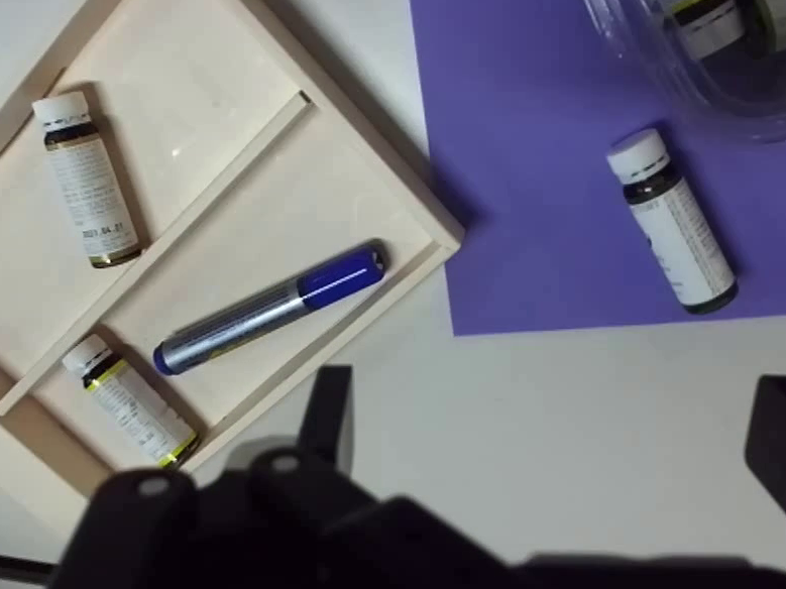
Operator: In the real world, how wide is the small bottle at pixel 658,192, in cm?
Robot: ~2.3 cm
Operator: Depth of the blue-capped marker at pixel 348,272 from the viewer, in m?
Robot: ~0.334 m
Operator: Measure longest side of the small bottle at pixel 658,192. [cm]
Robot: ~8.2 cm
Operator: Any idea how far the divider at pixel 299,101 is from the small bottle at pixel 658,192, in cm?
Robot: ~14.9 cm
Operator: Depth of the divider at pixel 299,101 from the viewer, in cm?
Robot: ~30.0 cm
